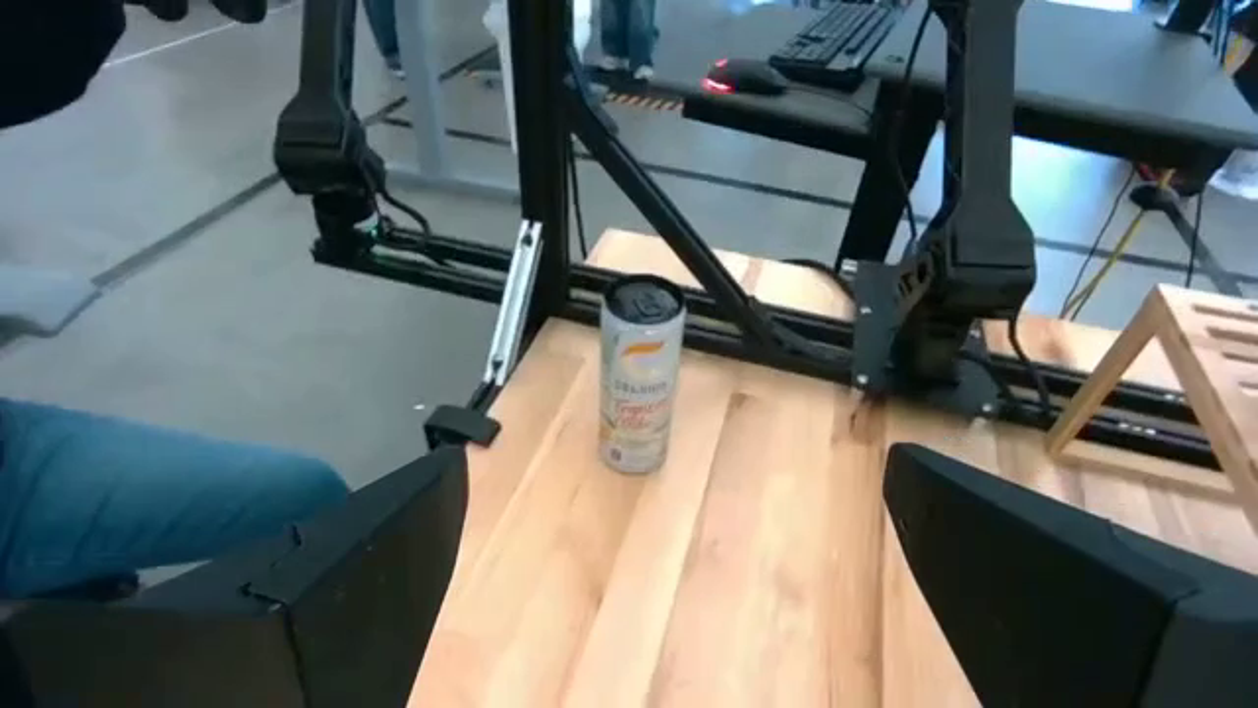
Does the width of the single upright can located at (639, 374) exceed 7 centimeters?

No

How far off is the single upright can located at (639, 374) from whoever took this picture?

Around 43 centimeters

